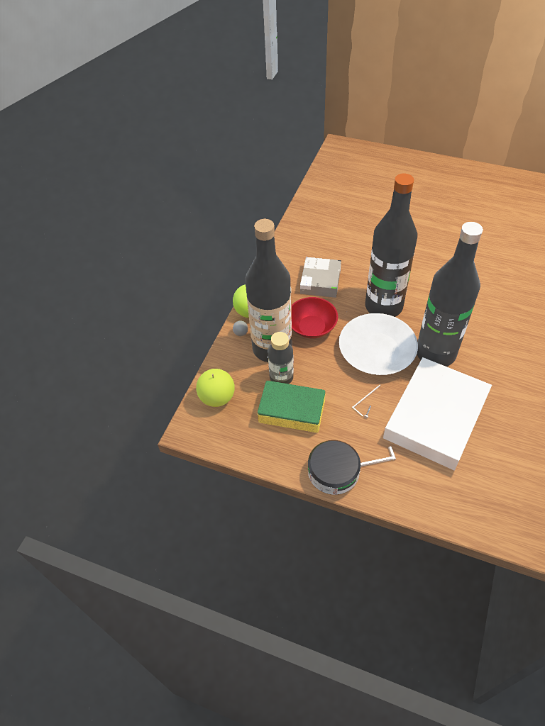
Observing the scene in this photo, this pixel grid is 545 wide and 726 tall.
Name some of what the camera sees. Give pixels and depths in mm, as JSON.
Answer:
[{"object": "sponge", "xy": [292, 406], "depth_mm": 1052}, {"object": "box", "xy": [321, 277], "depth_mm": 1238}]

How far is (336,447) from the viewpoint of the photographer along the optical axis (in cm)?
100.1

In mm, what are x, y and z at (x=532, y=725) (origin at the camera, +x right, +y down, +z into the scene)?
(677, 944, 1596)

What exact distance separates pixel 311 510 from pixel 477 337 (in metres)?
0.991

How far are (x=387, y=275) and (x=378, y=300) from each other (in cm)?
7.3

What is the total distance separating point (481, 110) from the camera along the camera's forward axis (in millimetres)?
1384

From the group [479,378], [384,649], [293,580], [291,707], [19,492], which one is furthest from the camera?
[19,492]

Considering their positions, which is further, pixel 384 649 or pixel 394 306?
pixel 384 649

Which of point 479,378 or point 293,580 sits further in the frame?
point 293,580

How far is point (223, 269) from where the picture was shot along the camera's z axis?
8.596ft

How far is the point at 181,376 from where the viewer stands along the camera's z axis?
2297mm

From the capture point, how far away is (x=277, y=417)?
1.048 metres

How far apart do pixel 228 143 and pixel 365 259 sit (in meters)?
2.109

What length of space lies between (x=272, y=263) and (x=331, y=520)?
3.892 feet

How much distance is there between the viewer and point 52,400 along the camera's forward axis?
88.81 inches

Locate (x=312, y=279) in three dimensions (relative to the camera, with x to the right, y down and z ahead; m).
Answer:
(0.081, -0.168, 1.235)

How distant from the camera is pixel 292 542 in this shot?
6.256 feet

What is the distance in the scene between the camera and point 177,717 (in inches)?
64.48
